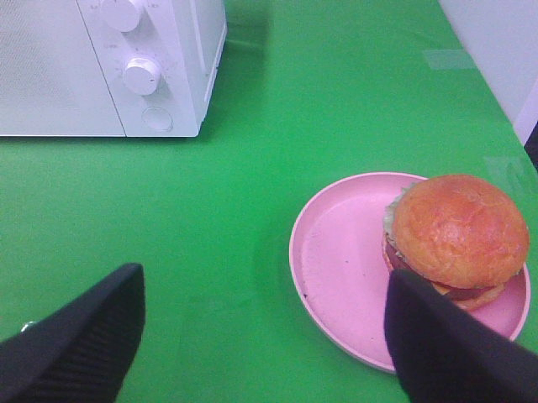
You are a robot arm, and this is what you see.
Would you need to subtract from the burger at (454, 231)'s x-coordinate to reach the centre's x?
yes
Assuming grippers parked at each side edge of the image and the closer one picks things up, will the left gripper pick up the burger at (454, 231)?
no
